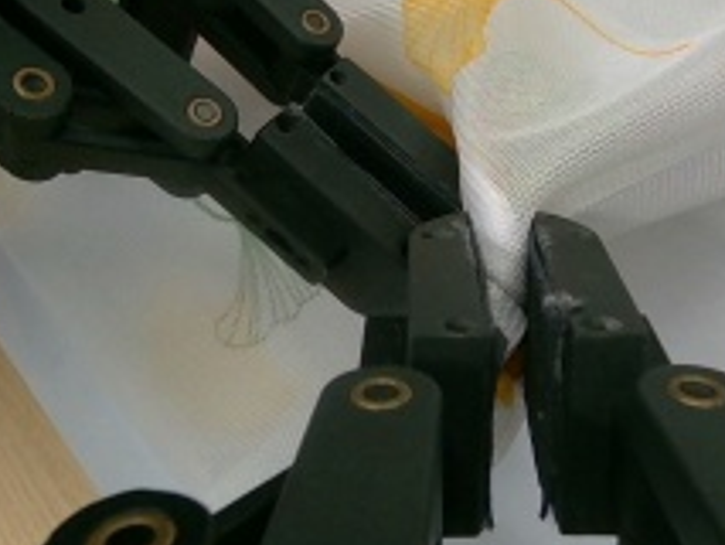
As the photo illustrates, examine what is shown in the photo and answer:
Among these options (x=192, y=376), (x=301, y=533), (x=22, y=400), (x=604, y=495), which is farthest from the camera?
(x=22, y=400)

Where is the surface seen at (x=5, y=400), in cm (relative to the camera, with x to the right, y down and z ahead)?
(-10.1, 3.6, 22.5)

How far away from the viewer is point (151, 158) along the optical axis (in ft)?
0.417

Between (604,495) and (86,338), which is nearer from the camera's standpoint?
(604,495)

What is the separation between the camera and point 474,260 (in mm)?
93

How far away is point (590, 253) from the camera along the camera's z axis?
91mm

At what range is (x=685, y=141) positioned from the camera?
12.0 centimetres

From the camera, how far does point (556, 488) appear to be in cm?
7.8

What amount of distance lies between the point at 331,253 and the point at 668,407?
7.5 centimetres

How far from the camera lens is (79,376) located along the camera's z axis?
201mm

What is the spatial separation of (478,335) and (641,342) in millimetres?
17

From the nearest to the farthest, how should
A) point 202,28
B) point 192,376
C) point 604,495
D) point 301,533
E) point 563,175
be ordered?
1. point 301,533
2. point 604,495
3. point 563,175
4. point 202,28
5. point 192,376

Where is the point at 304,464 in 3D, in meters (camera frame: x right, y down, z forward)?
(-0.004, 0.016, 0.062)

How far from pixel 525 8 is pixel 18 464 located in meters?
0.179

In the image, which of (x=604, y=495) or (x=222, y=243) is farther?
(x=222, y=243)

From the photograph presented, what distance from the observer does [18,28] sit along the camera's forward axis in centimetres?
12.3

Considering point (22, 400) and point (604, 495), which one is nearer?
point (604, 495)

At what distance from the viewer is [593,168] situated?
0.113 metres

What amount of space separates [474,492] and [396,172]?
6.1cm

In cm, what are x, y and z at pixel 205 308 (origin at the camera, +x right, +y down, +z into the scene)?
(-3.9, 0.9, 19.4)

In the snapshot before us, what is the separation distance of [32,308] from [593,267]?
0.575ft

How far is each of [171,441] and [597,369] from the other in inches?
5.16

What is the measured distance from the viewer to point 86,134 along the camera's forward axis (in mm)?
124
